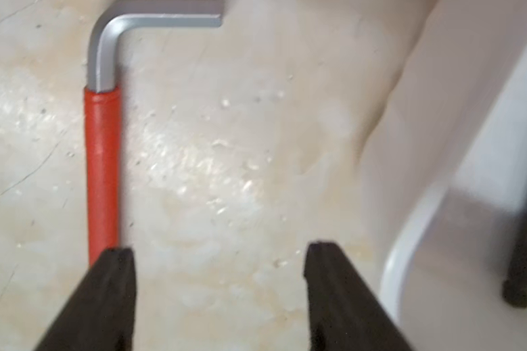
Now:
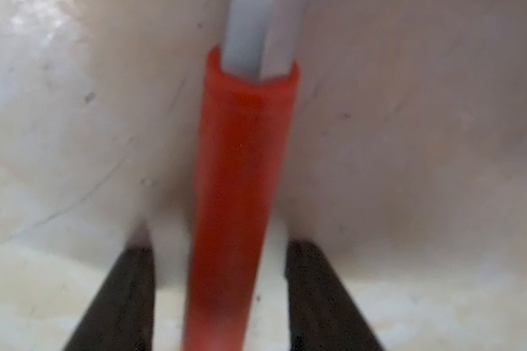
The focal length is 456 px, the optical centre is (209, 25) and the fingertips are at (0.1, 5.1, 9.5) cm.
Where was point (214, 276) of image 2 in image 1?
[95, 203]
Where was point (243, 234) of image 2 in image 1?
[105, 173]
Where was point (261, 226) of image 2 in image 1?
[114, 169]
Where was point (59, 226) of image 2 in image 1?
[30, 182]
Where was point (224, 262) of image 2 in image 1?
[99, 193]
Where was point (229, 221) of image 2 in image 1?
[97, 160]
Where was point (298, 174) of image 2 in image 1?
[137, 146]
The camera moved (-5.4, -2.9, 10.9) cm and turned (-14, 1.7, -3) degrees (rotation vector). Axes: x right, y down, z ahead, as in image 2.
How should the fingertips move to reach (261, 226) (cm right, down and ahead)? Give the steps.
Same point in image 1: (114, 169)
Lens distortion: small
With the camera's turn undone = (114, 169) rotated by (14, -1.7, 3) degrees = (100, 48)
Disparity in y = 48 − 226 = -178 px
Pixels from centre = 48 − 25 = 23 px
Depth = (focal length × move down − pixels from centre × move ahead) / disparity = (456 × (-2.9) − 23 × 10.9) / (-178) = (-1322.4 − 250.7) / (-178) = -1573.1 / (-178) = 8.8 cm
Right of the camera ≈ 1.0 cm
Down from the camera ≈ 3.6 cm
From the fingertips = (right, down, depth) − fingertips = (1.0, 3.6, 8.8) − (0.1, 5.1, 9.5) = (0.9, -1.5, -0.7) cm
Between the fingers? maybe
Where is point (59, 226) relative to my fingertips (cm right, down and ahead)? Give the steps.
Same point in image 1: (30, 182)
Lens distortion: small
With the camera's turn undone = (30, 182) rotated by (14, -1.7, 3) degrees = (19, 57)
Disparity in y = 57 − 226 = -169 px
Pixels from centre = 57 − 25 = 32 px
Depth = (focal length × move down − pixels from centre × move ahead) / disparity = (456 × (-2.9) − 32 × 10.9) / (-169) = (-1322.4 − 348.8) / (-169) = -1671.2 / (-169) = 9.9 cm
Right of the camera ≈ -3.3 cm
Down from the camera ≈ 4.1 cm
From the fingertips = (right, down, depth) − fingertips = (-3.3, 4.1, 9.9) − (0.1, 5.1, 9.5) = (-3.4, -1.0, 0.4) cm
Between the fingers? maybe
